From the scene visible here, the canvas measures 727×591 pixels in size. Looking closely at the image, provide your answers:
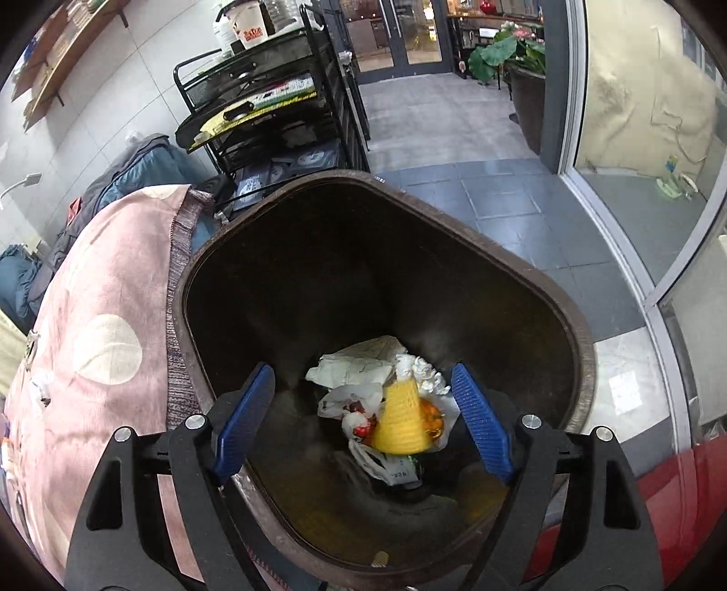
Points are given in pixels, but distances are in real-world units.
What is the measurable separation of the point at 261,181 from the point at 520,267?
0.702 metres

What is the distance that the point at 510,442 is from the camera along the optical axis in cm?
6.5

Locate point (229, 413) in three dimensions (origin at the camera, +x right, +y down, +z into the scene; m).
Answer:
(-0.044, 0.038, 0.076)

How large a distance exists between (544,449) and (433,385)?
0.340m

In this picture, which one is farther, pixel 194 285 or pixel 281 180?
pixel 281 180

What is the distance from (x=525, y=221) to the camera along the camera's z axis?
999 millimetres

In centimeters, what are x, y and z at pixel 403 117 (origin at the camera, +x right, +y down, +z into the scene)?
(34.4, -158.4, 212.6)

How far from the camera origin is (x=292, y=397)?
0.369m

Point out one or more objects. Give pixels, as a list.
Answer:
- bin [455, 218]

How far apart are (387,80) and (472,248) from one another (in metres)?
4.208

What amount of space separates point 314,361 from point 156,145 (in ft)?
3.661

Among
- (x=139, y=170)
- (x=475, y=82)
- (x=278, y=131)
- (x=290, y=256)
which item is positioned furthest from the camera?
(x=475, y=82)

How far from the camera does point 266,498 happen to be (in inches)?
4.27

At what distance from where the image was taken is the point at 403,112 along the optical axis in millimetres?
2197

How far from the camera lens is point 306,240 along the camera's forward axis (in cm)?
29.4

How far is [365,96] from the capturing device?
2.770 meters

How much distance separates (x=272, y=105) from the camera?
0.441 meters
